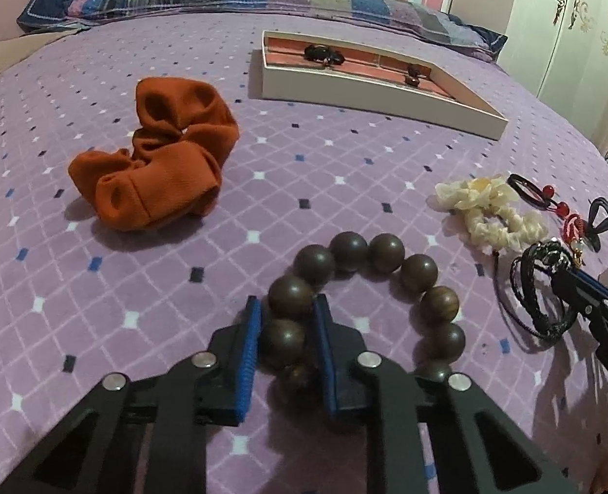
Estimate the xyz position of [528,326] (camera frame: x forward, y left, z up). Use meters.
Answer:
(0.137, -0.134, -0.050)

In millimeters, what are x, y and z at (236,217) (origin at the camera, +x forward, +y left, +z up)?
(158, 36, 16)

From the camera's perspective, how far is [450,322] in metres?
0.13

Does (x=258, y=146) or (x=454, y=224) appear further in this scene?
(x=258, y=146)

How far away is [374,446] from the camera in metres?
0.05

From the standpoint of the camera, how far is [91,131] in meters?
0.19

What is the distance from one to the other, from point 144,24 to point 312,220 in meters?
0.91

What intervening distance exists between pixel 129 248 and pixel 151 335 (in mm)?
48

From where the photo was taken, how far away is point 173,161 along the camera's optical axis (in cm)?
12.2

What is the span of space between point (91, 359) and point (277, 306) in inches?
3.30

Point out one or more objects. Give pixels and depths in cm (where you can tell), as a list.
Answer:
- white tray (357, 93): 27.8 cm
- black braided bracelet (542, 319)
- orange scrunchie (158, 159): 12.1 cm

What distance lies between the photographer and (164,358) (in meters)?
0.11

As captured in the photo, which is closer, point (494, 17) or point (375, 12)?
point (375, 12)

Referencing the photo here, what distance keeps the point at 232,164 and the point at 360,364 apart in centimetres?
15.5

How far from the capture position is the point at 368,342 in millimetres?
125

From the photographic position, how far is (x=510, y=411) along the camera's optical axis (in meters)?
0.11

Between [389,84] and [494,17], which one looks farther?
[494,17]

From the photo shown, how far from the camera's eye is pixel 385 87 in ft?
0.90
